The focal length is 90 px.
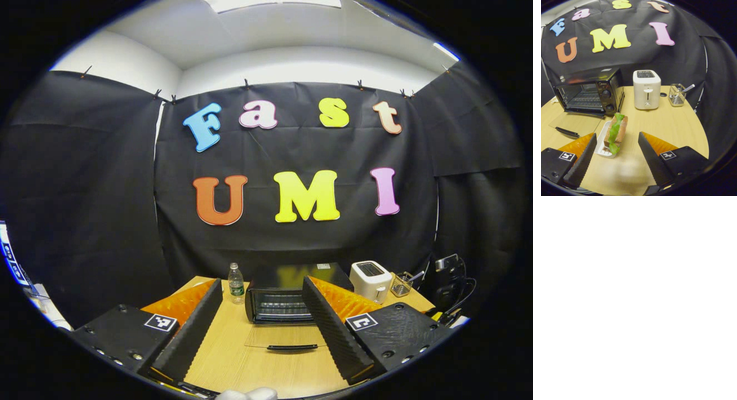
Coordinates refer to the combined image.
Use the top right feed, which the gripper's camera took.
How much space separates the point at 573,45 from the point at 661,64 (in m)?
0.86

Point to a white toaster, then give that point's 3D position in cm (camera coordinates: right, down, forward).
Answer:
(647, 88), at (3.7, -4.7, 39.4)

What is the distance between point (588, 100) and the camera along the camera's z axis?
44.1cm

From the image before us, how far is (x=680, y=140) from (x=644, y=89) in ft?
0.96

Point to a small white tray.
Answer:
(602, 143)

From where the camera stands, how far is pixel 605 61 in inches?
26.10

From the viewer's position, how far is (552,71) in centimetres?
62.8

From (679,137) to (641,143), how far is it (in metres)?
0.25

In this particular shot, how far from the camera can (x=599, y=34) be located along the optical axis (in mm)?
528

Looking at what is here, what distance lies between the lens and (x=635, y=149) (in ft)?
0.83

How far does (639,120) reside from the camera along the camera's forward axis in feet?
1.28

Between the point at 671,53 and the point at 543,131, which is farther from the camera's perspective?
the point at 671,53

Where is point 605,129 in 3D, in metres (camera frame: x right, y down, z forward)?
(-0.110, 0.124, 0.269)

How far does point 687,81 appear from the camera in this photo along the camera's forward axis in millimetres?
741

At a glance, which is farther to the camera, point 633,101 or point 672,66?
point 672,66

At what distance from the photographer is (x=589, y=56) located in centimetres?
62.8

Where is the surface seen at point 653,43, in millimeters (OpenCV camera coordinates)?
(156, -500, 584)

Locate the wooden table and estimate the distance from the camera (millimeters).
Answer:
[667, 122], 372 millimeters

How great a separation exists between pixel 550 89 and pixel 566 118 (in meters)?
0.83

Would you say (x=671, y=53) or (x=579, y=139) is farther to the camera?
(x=671, y=53)

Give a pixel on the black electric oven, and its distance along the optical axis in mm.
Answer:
(590, 91), 519 mm
